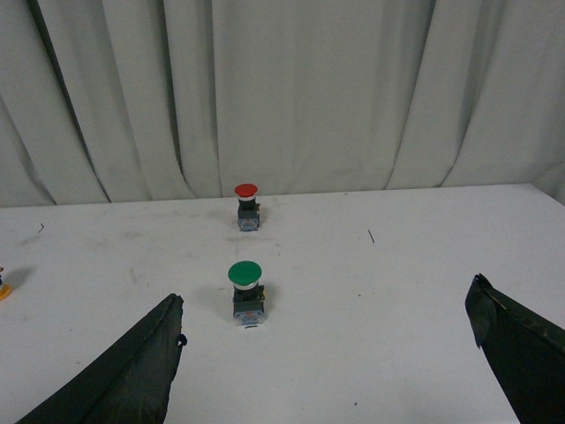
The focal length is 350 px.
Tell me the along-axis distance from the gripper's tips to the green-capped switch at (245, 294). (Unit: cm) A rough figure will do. Around 23 cm forward.
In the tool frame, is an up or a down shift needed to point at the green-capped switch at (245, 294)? The gripper should go down.
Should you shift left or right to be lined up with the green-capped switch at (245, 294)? Looks like left.
